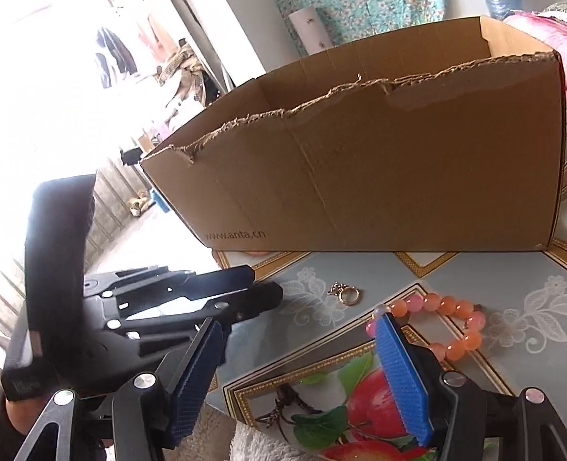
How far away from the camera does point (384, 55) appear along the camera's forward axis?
0.276m

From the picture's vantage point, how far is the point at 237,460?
4.90 inches

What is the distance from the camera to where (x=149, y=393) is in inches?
2.62

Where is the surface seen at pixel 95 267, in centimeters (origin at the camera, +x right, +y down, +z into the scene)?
(-148.8, 27.1, 200.9)

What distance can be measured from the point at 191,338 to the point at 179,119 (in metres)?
1.980

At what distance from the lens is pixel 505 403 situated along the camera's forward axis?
0.184 ft

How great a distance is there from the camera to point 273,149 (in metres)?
0.165

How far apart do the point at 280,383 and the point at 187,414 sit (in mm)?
88

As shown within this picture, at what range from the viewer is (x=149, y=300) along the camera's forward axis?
0.180 meters

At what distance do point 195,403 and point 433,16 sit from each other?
7.385 feet

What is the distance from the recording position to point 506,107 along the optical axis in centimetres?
9.1

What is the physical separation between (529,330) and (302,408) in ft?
0.401

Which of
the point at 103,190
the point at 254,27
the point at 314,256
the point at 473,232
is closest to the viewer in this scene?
the point at 473,232

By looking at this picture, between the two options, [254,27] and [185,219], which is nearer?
[185,219]

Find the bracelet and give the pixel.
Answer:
(447, 324)

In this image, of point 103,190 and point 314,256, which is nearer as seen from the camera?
point 314,256

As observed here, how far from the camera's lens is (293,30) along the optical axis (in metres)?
1.865

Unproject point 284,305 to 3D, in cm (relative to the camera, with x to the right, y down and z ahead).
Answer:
(0.1, 5.0, 19.5)
